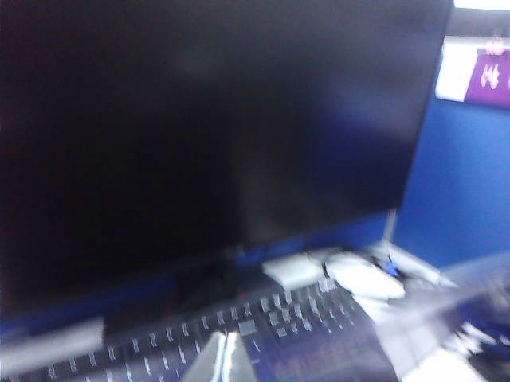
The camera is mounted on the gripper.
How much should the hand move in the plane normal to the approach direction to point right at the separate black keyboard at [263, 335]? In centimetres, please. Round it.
right 1 cm, down 30 cm
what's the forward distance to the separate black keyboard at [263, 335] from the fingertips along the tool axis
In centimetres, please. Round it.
25 cm
